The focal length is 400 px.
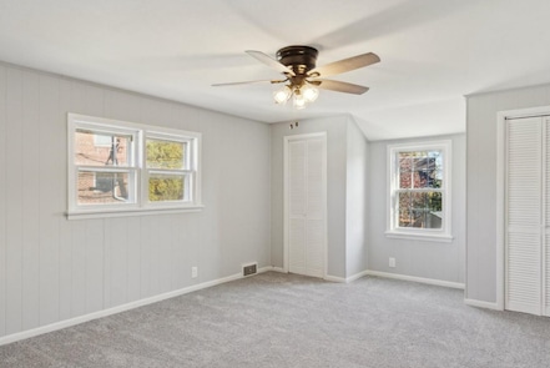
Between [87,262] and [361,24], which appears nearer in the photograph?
[361,24]

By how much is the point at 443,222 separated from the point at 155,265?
390 centimetres

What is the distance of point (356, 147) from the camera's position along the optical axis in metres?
5.77

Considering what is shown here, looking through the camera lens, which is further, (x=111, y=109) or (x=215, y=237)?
(x=215, y=237)

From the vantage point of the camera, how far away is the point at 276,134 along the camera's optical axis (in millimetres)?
6225

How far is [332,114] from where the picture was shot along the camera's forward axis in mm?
5526

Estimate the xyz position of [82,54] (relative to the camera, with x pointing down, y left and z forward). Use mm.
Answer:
(-1025, 1518, 3145)

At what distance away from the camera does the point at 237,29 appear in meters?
2.63

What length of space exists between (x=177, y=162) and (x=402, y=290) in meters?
3.30

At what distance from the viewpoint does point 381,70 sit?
3567mm

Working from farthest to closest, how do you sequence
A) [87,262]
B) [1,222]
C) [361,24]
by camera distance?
[87,262]
[1,222]
[361,24]

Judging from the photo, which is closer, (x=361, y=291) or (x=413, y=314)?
(x=413, y=314)

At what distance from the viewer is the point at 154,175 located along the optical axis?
468cm

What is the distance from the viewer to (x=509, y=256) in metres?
4.26

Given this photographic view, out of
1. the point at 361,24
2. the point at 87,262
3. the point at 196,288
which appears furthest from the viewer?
the point at 196,288

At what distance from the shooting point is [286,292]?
4971 mm

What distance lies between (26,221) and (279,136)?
3.67m

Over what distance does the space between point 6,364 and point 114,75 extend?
2.54m

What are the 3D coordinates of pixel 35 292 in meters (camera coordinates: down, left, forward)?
(0.97, 2.14, 3.54)

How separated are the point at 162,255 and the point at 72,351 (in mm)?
1572

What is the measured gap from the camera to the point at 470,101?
445 cm

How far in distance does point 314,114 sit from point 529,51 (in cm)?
282

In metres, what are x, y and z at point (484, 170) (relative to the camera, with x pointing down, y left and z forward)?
(-0.15, -2.27, 4.37)
